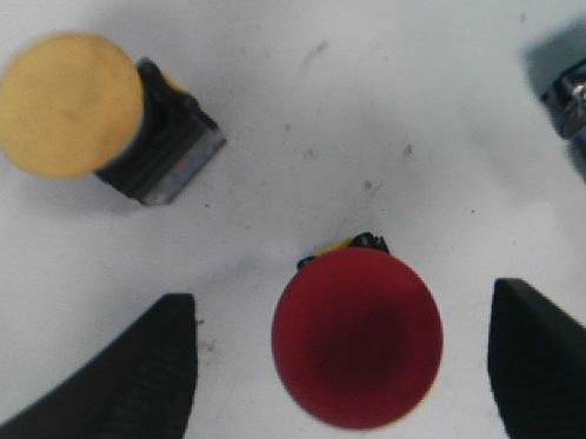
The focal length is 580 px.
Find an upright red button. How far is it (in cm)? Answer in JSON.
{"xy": [357, 350], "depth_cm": 12.8}
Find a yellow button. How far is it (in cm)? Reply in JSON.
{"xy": [67, 105], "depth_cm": 14.1}
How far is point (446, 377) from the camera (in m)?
0.20
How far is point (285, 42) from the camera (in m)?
0.22
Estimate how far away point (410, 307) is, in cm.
13.0
